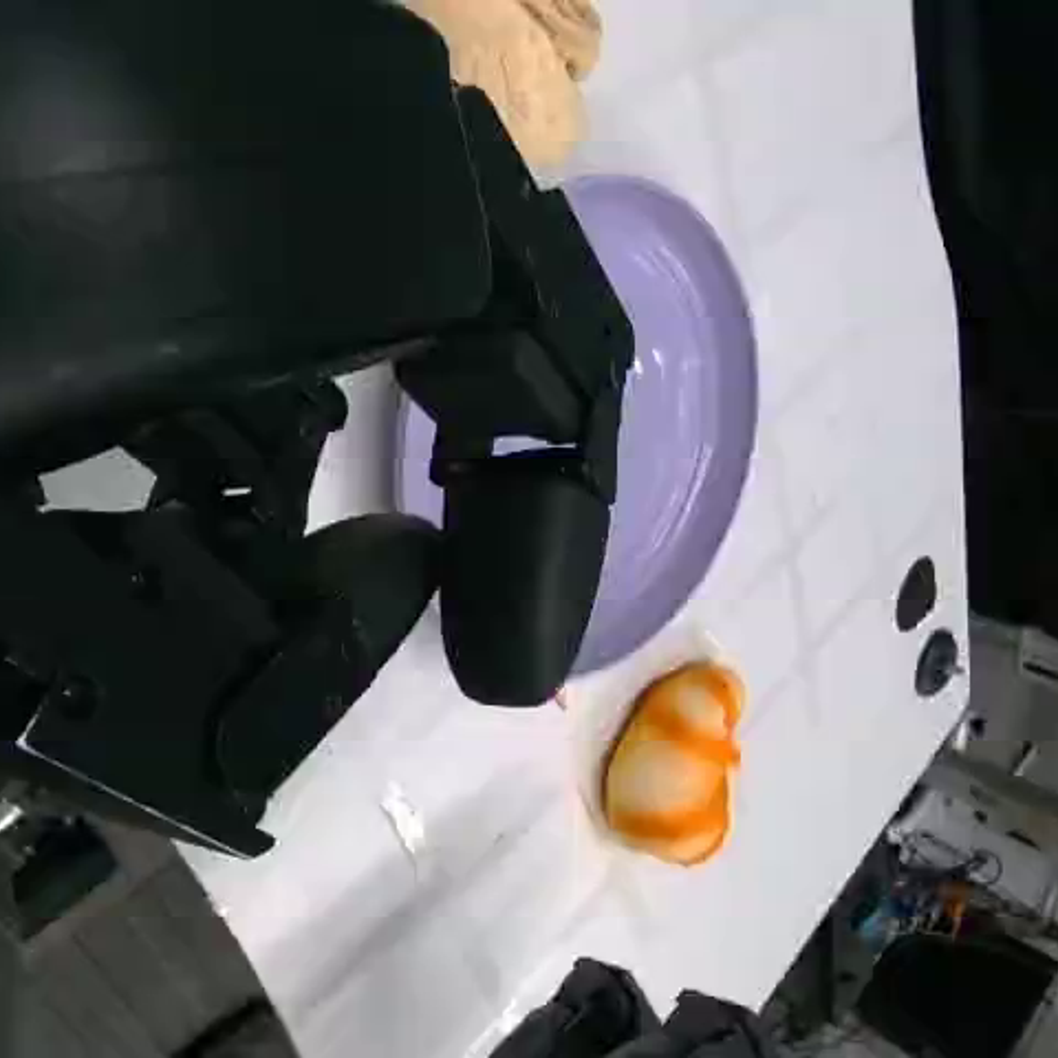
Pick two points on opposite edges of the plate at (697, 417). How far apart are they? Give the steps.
True size ≈ 18.6 cm
Opposite edges: (657, 186), (667, 620)
Size in pixels = √((667 - 657)² + (620 - 186)²) = 434 px
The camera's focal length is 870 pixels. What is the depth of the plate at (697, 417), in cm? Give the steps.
Depth = focal length × true size / size in pixels = 870 × 18.6 / 434 = 37.3 cm
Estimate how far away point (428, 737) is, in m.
0.349
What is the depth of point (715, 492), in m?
0.406
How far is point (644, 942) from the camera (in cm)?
49.6
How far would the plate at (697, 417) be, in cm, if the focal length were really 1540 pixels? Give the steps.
Depth = focal length × true size / size in pixels = 1540 × 18.6 / 434 = 66.0 cm
